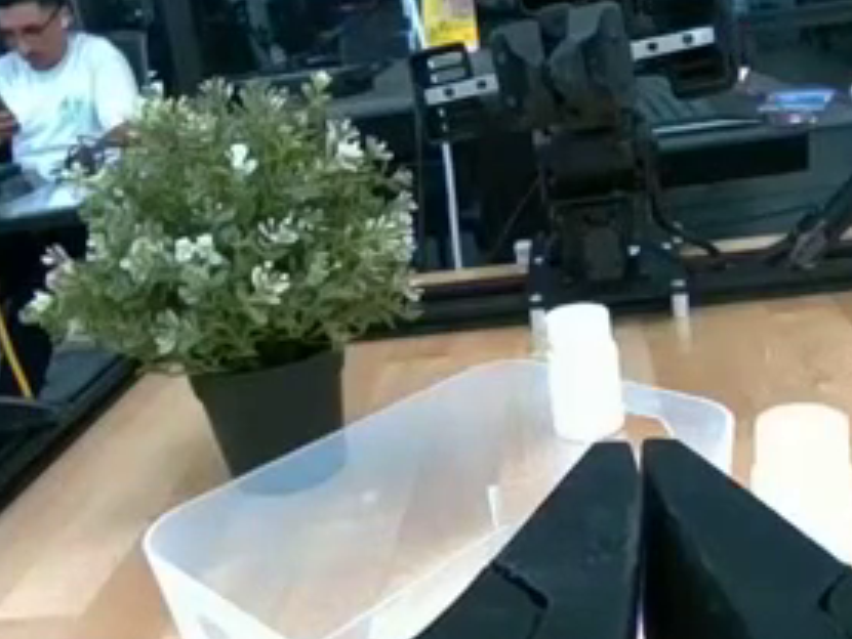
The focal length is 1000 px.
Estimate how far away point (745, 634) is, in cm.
6.5
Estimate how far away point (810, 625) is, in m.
0.065
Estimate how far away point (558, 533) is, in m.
0.080
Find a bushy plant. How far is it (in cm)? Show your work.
Pixel: (247, 210)
Opposite edges: (91, 232), (411, 223)
Size in pixels = √((411 - 91)² + (232 - 223)²) = 320 px
Physical size ≈ 15.6 cm
Distance from the camera = focal length · physical size / size in pixels = 1000 · 15.6 / 320 = 48.8 cm
